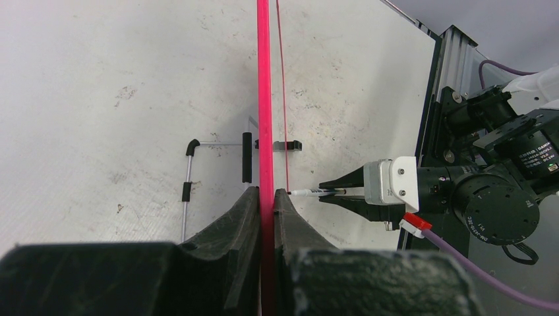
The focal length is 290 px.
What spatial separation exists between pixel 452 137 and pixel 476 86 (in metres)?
0.214

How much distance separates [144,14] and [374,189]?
0.424 meters

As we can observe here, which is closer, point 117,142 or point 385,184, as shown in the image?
point 385,184

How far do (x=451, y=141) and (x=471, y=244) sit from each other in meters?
0.213

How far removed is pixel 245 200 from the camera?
118mm

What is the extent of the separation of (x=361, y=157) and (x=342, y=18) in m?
0.308

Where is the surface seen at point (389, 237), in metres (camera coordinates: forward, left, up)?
(0.490, -0.192, -0.132)

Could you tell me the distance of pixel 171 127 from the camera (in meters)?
0.404

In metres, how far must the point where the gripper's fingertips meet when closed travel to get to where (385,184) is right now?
0.152

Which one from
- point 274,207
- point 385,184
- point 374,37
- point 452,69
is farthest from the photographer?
point 452,69

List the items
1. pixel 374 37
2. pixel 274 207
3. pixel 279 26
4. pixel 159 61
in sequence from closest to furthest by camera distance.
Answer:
pixel 274 207
pixel 159 61
pixel 279 26
pixel 374 37

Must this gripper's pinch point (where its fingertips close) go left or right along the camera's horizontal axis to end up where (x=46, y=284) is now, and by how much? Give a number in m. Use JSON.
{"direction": "left", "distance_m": 0.020}

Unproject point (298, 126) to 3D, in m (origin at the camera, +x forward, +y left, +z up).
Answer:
(0.484, -0.036, 0.061)

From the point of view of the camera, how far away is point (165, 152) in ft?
1.284

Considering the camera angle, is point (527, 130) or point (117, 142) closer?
point (527, 130)

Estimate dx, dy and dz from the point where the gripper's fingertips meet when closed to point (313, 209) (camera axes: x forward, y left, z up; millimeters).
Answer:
(301, -61, -58)

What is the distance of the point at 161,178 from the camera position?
1.247ft

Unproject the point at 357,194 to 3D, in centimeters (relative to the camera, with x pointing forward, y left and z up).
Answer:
(41.3, -11.5, -4.7)

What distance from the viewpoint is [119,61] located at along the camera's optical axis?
402mm

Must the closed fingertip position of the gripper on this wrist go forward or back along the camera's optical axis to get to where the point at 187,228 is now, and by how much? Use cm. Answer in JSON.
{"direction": "forward", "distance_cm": 22.6}

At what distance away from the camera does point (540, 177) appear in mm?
291

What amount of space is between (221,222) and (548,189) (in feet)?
1.163

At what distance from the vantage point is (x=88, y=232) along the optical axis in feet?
1.096

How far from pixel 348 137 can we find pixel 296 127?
103 mm

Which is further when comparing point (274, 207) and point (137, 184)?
point (137, 184)

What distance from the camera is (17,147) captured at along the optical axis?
0.331 meters

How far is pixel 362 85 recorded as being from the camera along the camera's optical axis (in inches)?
22.26
